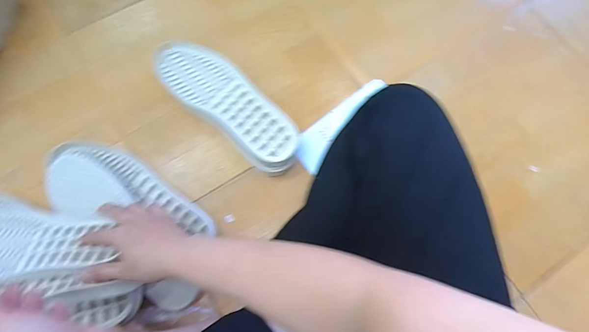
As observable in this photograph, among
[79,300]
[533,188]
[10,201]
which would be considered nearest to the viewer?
[79,300]

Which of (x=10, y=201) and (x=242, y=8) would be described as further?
(x=242, y=8)

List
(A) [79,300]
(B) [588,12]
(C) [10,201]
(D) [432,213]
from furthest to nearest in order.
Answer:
(B) [588,12] > (C) [10,201] > (A) [79,300] > (D) [432,213]

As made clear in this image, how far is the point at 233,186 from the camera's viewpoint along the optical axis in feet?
1.754

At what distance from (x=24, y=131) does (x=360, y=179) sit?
19.88 inches

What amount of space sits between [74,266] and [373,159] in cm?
39.3

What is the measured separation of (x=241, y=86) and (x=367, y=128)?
24.4cm

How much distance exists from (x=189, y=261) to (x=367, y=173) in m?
0.218

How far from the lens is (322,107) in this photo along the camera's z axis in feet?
1.924

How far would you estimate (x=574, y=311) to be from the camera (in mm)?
498

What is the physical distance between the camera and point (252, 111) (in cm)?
52.9

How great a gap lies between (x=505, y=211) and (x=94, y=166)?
0.670 metres

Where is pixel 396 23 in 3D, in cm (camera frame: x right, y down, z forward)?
(19.3, -26.8, 62.0)

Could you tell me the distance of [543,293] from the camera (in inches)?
19.91

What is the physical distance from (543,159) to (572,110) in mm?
113

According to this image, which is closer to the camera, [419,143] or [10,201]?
[419,143]

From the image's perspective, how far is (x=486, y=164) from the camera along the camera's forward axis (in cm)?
57.9

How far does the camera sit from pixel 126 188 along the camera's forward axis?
48.7 centimetres

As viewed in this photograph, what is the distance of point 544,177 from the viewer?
558mm

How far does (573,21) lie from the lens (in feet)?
2.065

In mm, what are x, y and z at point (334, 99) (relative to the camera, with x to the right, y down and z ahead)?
(73, -120, 593)

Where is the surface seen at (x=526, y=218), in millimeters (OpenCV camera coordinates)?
(385, 88, 545)

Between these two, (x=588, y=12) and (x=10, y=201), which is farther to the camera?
(x=588, y=12)
